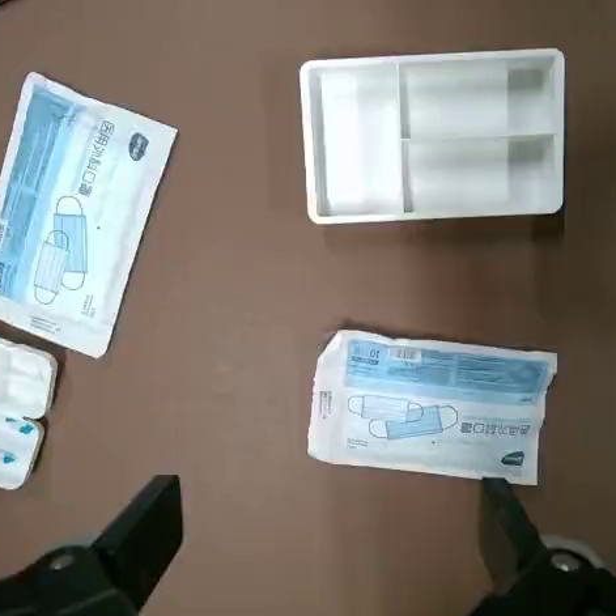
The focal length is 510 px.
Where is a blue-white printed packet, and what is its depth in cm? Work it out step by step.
Pixel: (430, 403)
Edges: (312, 393), (542, 419)
Size in pixels = √((542 - 312)² + (419 - 393)²) = 231 px
Actual size ≈ 24.0 cm
Depth = focal length × actual size / size in pixels = 510 × 24.0 / 231 = 53.0 cm
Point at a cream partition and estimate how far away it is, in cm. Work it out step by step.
Pixel: (430, 132)
Edges: (303, 142), (563, 131)
Size in pixels = √((563 - 303)² + (142 - 131)²) = 260 px
Actual size ≈ 23.5 cm
Depth = focal length × actual size / size in pixels = 510 × 23.5 / 260 = 46.1 cm
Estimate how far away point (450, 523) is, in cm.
55.3
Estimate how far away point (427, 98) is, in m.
0.482
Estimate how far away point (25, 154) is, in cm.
48.7
